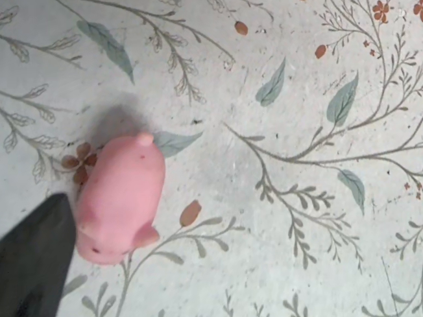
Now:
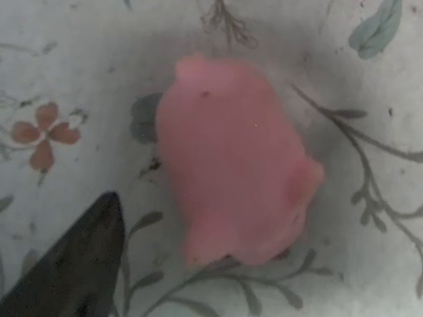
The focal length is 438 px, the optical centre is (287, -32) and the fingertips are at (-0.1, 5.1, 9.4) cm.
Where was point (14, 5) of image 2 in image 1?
[64, 84]
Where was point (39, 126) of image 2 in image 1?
[78, 157]
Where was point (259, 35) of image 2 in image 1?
[207, 96]
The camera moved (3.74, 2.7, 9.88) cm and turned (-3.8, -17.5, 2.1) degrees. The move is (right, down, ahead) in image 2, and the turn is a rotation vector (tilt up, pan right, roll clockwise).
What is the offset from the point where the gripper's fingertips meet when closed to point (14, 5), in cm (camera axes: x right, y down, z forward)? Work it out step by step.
In image 1: (64, 84)
Lens distortion: small
With the camera's turn undone = (64, 84) rotated by (3.8, 17.5, -2.1) degrees = (219, 49)
Disparity in x = 219 - 14 = 205 px
Pixels from centre = 219 - 287 = -68 px
Depth = (focal length * move right - pixels from centre * move ahead) / disparity = (438 * 3.74 - (-68) * 9.88) / 205 = (1638.12 - (-671.84)) / 205 = 2309.96 / 205 = 11.3 cm
Right of the camera = (x - centre x) * depth / focal length = (14 - 287) * 11.3 / 438 = -7.0 cm
Down from the camera = (y - centre y) * depth / focal length = (5 - (-32)) * 11.3 / 438 = 1.0 cm
From the fingertips = (right, down, depth) - fingertips = (-7.0, 1.0, 11.3) - (-0.1, 5.1, 9.4) = (-6.9, -4.1, 1.9) cm
Between the fingers? no
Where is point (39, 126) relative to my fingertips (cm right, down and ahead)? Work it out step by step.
In image 1: (78, 157)
Lens distortion: small
With the camera's turn undone = (78, 157) rotated by (3.8, 17.5, -2.1) degrees = (234, 113)
Disparity in x = 234 - 39 = 195 px
Pixels from centre = 234 - 287 = -53 px
Depth = (focal length * move right - pixels from centre * move ahead) / disparity = (438 * 3.74 - (-53) * 9.88) / 195 = (1638.12 - (-523.64)) / 195 = 2161.76 / 195 = 11.1 cm
Right of the camera ~ -6.3 cm
Down from the camera ~ 3.8 cm
From the fingertips = (right, down, depth) - fingertips = (-6.3, 3.8, 11.1) - (-0.1, 5.1, 9.4) = (-6.2, -1.3, 1.7) cm
Between the fingers? no
